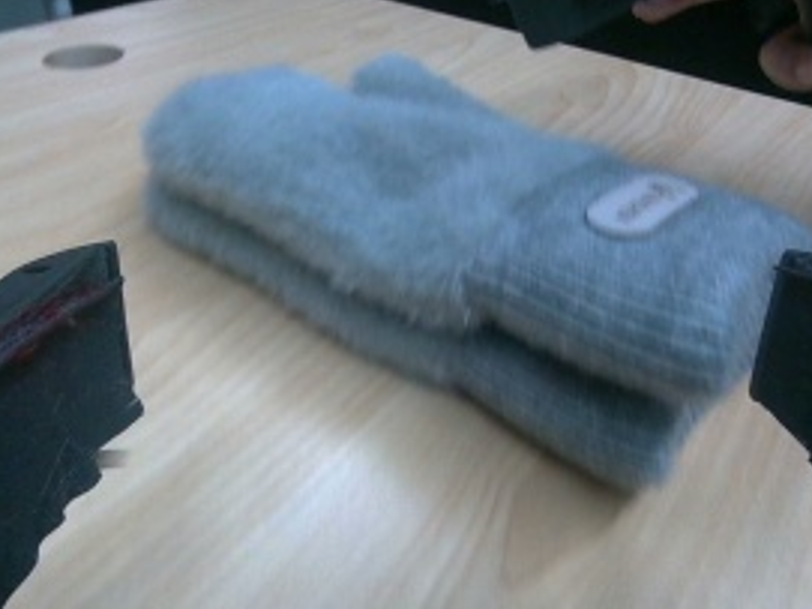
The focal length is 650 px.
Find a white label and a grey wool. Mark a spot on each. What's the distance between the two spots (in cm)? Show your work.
White label: at (642, 202), depth ≈ 16.4 cm
Grey wool: at (540, 271), depth ≈ 15.6 cm
Offset in the image plane ≈ 3.3 cm
Depth offset = 16.4 − 15.6 = 0.8 cm
Total distance = √(offset in the image plane² + depth offset²) = √(3.3² + 0.8²) = 3.4 cm
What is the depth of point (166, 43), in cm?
45.0
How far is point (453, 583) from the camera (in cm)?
14.7
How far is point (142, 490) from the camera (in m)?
0.17
